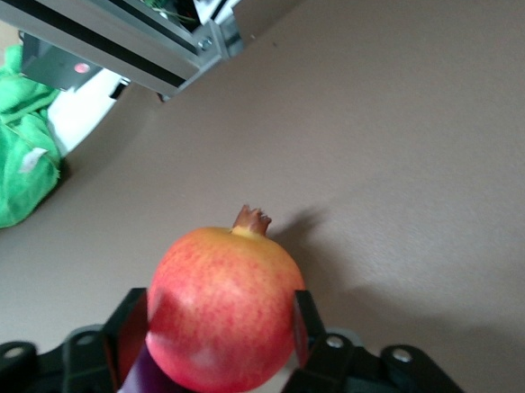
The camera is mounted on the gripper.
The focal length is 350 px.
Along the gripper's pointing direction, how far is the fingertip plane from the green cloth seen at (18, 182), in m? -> ~0.301 m
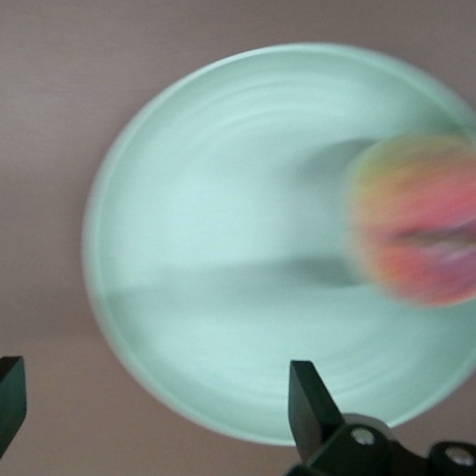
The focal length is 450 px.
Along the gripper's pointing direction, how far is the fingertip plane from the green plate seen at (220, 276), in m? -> ~0.115 m
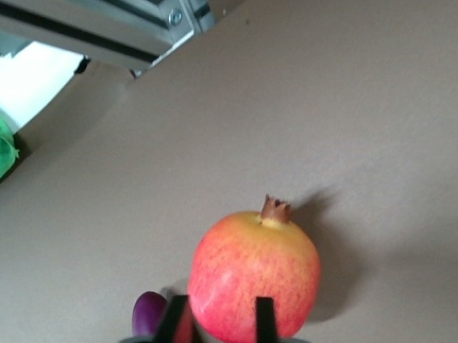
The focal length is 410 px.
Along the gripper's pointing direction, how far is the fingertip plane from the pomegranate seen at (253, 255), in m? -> ~0.045 m
